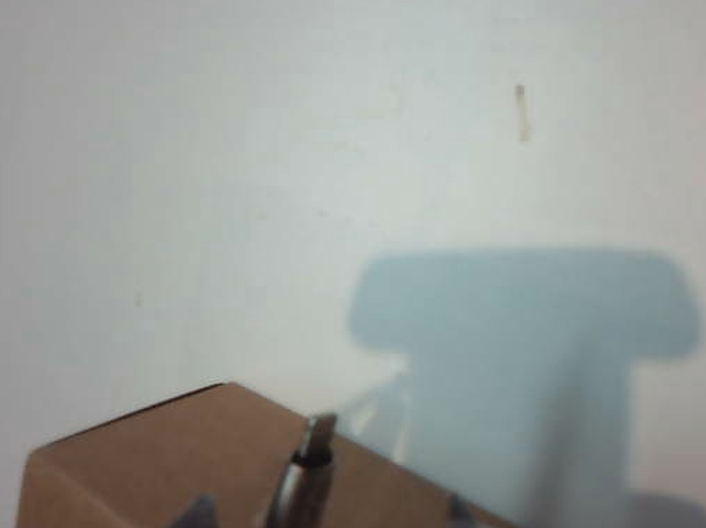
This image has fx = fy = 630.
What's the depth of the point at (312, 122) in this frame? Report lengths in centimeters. 18.2 centimeters.
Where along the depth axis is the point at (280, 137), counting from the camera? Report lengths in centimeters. 18.7 centimeters.
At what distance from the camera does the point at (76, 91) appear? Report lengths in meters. 0.229 meters.
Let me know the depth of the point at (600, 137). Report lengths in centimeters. 14.3 centimeters.
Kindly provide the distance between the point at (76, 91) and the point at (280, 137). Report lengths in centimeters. 8.9 centimeters.
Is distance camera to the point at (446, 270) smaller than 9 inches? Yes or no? Yes.
